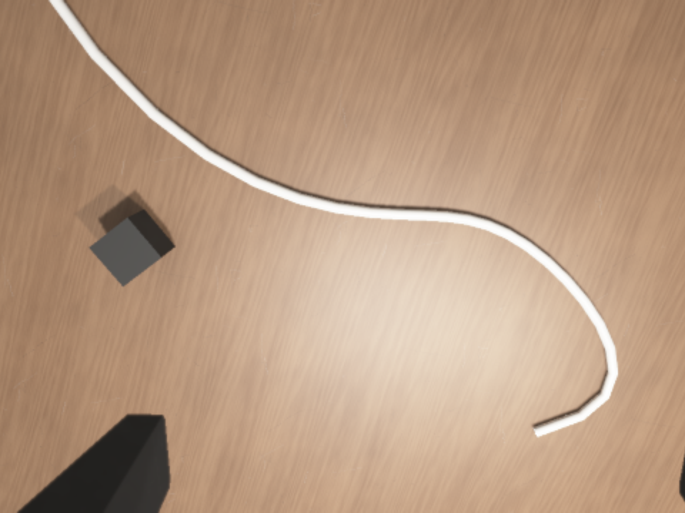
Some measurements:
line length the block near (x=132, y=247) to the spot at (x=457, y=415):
22.2cm.
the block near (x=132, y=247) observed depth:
36.8cm.
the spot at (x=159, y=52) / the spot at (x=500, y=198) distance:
21.0cm.
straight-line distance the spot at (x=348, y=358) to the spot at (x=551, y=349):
12.7cm.
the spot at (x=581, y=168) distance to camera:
37.7cm.
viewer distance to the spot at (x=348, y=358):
40.9cm.
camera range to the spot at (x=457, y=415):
41.6cm.
